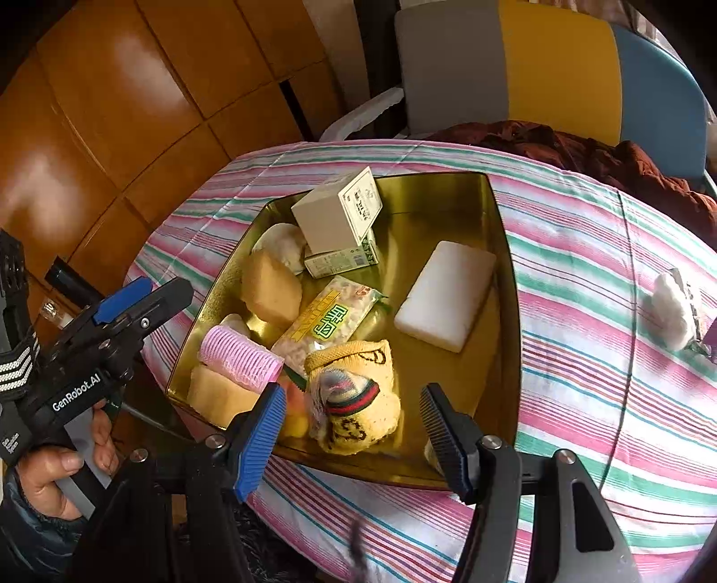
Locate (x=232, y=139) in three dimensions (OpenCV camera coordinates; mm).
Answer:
(-451, -651, 817)

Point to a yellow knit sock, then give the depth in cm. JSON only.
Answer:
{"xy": [359, 359], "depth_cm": 17.0}

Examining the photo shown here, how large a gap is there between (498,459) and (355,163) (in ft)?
1.549

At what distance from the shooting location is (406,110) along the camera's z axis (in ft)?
2.620

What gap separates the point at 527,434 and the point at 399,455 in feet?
0.312

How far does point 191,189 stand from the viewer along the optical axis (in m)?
0.770

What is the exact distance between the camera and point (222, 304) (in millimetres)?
279

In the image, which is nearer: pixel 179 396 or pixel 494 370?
pixel 494 370

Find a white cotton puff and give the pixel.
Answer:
[670, 314]

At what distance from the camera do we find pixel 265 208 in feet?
1.088

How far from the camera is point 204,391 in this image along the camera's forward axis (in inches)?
7.23

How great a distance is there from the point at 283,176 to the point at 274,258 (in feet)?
1.057

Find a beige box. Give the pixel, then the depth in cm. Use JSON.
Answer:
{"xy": [336, 215], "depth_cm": 22.4}

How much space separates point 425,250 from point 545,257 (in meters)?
0.127

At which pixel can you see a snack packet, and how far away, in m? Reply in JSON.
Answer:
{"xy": [330, 316], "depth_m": 0.228}

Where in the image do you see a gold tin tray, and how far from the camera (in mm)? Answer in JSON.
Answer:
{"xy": [448, 206], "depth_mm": 282}

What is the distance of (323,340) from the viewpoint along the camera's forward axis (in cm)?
21.6

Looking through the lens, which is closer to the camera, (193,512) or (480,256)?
(193,512)

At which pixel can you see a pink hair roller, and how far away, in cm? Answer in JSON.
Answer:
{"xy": [240, 357], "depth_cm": 19.7}

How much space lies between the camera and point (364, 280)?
0.275m

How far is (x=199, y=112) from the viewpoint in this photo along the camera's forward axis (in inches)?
25.88

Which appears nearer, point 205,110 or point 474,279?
point 474,279

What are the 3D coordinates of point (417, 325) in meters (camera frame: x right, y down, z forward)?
(0.049, 0.010, 0.205)
